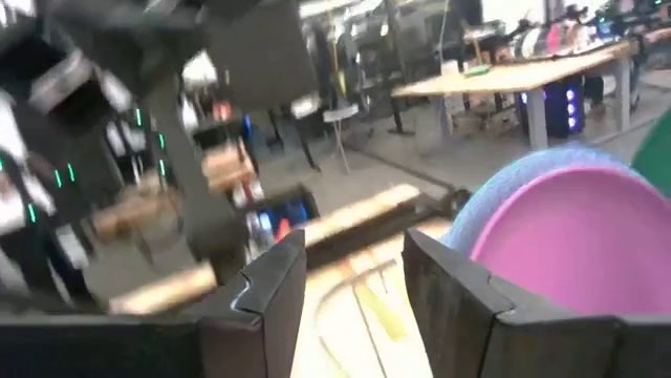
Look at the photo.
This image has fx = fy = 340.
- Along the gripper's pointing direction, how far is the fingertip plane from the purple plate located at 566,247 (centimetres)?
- ~9.2 centimetres
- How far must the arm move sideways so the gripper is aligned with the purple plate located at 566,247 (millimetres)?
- Right 137 millimetres
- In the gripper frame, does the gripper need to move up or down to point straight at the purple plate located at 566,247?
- Down
